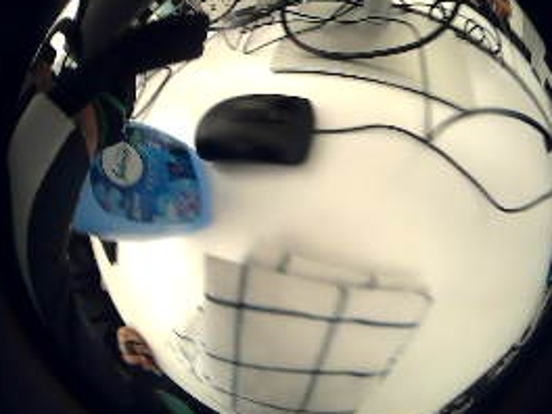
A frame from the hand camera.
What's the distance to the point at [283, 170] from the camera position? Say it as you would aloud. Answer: twelve centimetres
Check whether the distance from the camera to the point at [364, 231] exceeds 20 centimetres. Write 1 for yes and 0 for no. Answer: 0
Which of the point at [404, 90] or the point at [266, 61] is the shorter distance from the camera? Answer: the point at [404, 90]
